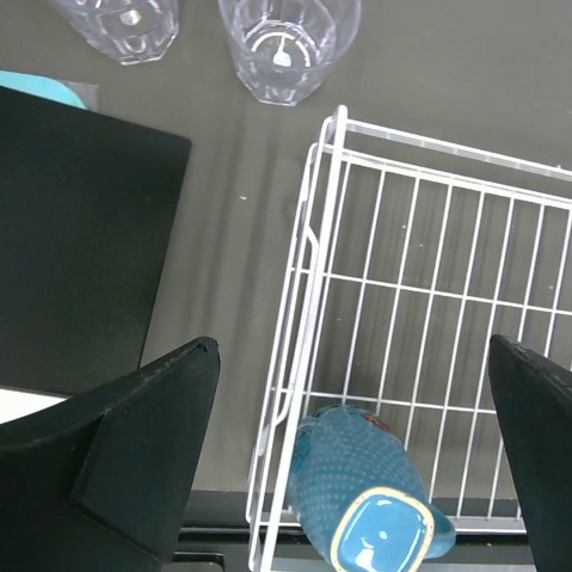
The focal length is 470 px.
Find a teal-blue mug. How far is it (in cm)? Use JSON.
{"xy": [362, 510], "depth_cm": 22.7}
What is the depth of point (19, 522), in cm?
6.4
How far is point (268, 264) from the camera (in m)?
0.36
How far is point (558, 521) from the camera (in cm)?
9.7
